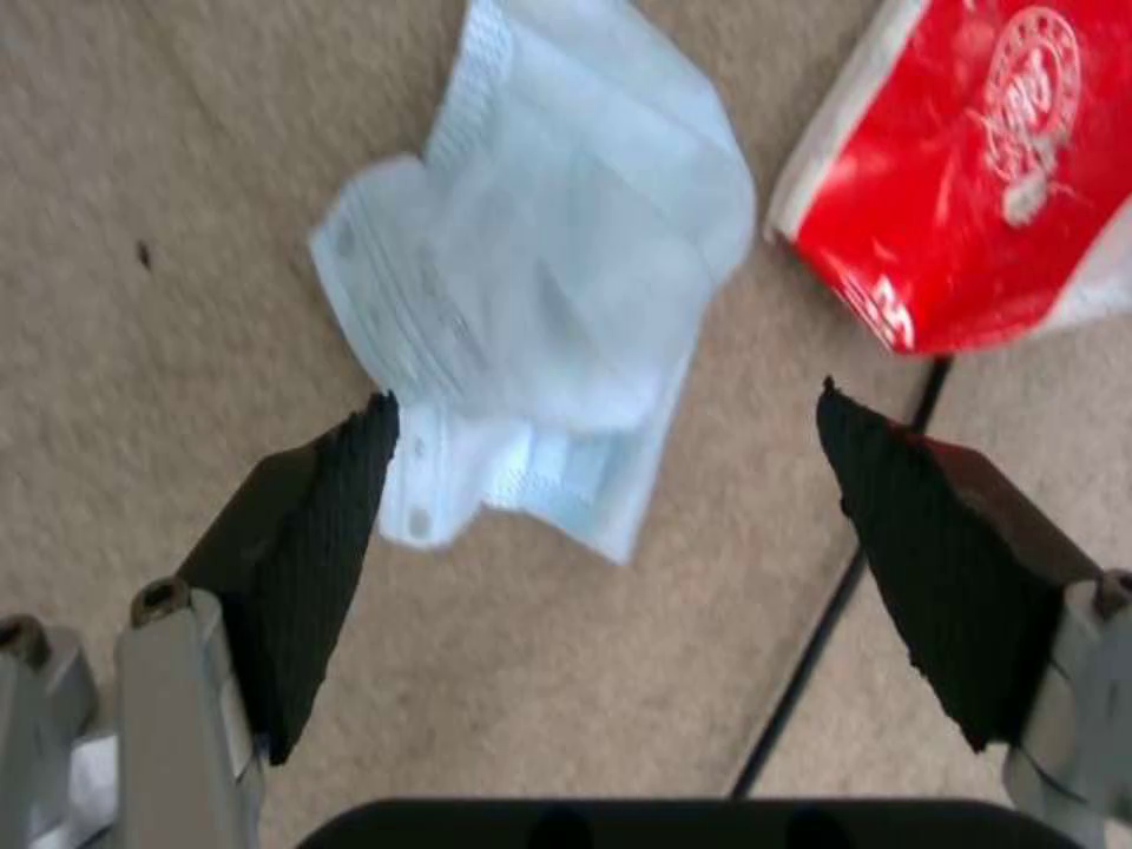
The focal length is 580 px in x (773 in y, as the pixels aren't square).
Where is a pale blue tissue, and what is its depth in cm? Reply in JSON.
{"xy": [541, 295], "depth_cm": 15.5}
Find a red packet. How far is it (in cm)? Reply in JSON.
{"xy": [979, 178], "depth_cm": 19.1}
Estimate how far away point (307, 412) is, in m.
0.14
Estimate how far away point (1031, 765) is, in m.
0.08
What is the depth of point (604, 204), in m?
0.16
